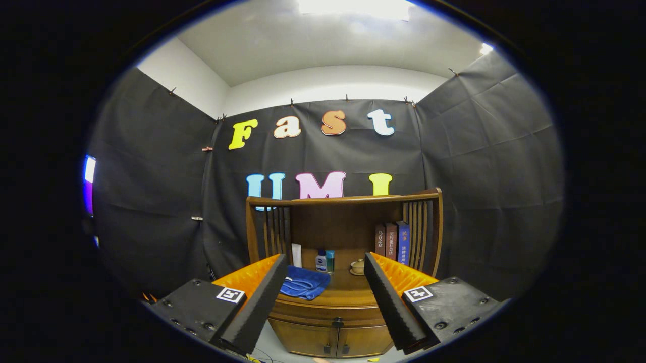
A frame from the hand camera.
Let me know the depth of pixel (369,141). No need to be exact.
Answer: roughly 114 centimeters
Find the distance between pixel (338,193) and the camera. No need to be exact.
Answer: roughly 105 centimeters
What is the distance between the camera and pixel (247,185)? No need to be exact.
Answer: roughly 114 centimeters
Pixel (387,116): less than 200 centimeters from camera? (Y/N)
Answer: Y
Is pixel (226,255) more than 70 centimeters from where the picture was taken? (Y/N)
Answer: Y
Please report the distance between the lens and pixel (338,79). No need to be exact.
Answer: roughly 150 centimeters
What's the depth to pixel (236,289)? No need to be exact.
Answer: roughly 7 centimeters
